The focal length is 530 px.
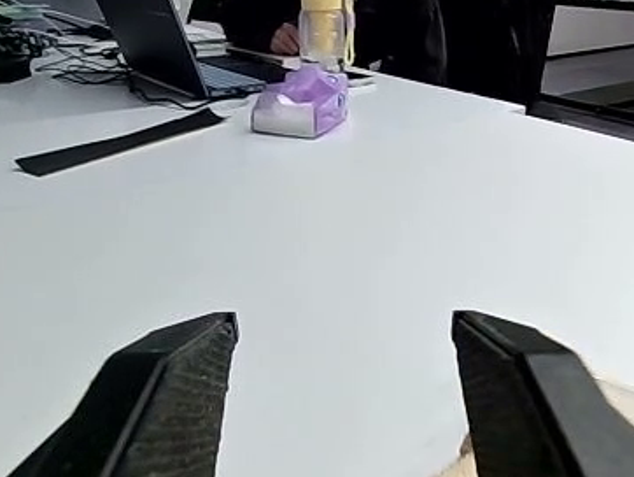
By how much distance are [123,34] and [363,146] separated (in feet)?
1.852

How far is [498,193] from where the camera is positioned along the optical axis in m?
0.520

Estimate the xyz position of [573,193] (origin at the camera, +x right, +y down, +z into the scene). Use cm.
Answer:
(24.9, -4.3, 51.8)

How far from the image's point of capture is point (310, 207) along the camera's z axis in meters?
0.497

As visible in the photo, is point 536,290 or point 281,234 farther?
point 281,234

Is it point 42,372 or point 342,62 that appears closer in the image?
point 42,372

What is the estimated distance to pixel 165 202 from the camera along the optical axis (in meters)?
0.506

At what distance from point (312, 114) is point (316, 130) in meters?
0.019

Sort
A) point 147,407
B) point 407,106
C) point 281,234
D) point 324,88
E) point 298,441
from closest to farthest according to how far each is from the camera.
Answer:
point 147,407 → point 298,441 → point 281,234 → point 324,88 → point 407,106

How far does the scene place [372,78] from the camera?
3.264ft

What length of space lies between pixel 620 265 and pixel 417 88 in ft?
2.012

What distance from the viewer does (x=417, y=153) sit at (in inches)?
24.91

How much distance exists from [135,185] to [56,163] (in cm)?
11.6

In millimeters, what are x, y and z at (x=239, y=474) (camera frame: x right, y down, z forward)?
(-35, 106, 229)

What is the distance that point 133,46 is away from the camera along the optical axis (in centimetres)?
96.6

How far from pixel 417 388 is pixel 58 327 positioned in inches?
8.80

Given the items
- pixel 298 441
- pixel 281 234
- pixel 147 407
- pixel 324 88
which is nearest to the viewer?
pixel 147 407

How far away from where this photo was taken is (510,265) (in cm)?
39.7

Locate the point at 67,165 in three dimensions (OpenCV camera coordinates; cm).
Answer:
(-27.0, -7.7, 59.3)

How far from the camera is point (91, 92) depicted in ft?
3.012

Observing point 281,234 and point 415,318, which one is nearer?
point 415,318

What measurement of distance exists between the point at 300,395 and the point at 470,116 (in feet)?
2.008

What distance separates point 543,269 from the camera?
1.291 ft
